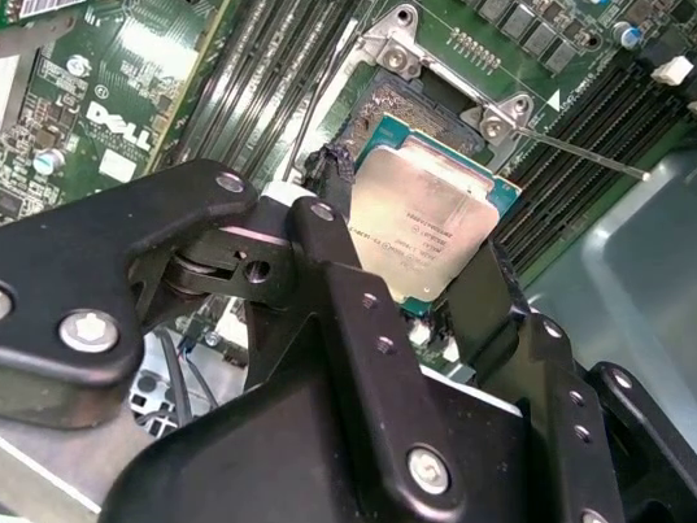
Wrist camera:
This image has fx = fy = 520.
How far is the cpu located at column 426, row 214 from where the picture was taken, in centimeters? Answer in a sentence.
Seen from the camera, the cpu located at column 426, row 214 lies at a depth of 14.8 centimeters.

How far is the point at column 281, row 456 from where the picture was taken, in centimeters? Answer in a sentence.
Seen from the camera, the point at column 281, row 456 lies at a depth of 6.4 centimeters.

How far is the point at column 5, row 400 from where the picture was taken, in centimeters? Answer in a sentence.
Seen from the camera, the point at column 5, row 400 lies at a depth of 5.9 centimeters.

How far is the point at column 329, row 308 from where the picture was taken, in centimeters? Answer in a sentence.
Seen from the camera, the point at column 329, row 308 lies at a depth of 8.6 centimeters.

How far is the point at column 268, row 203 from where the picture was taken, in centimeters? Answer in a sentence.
Seen from the camera, the point at column 268, row 203 lies at a depth of 11.9 centimeters.

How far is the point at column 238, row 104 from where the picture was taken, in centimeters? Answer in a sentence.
Seen from the camera, the point at column 238, row 104 lies at a depth of 20.0 centimeters.

